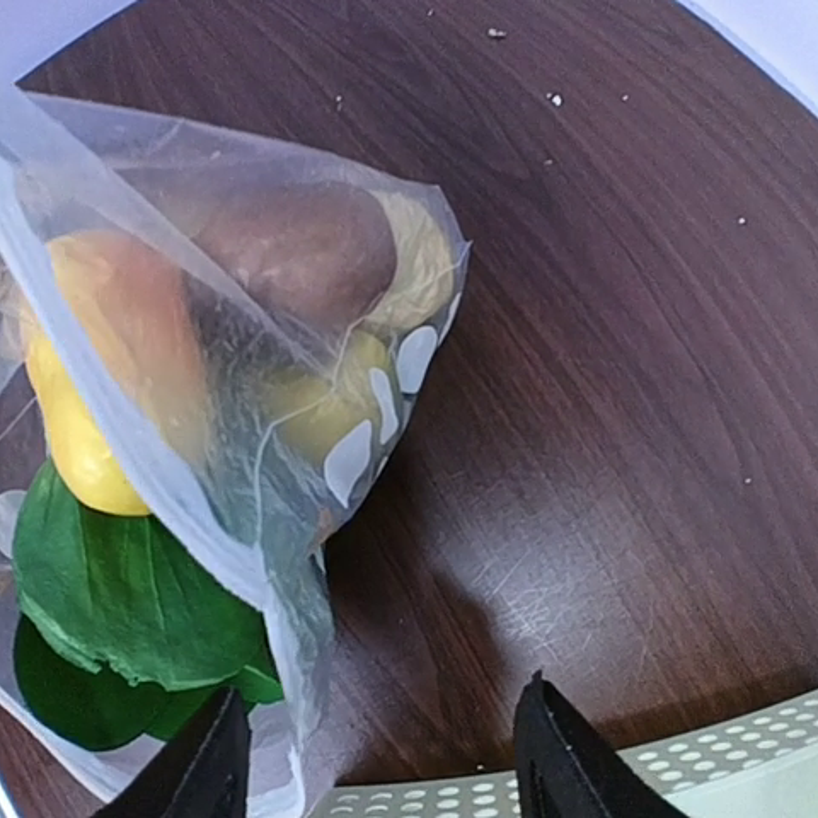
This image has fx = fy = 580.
Checking alignment with the green leafy vegetable at <113, 592>: does the arm go left or right? -> left
Along the approach direction, how far must the gripper still advance to reach the green leafy vegetable at <113, 592>? -> 4.2 cm
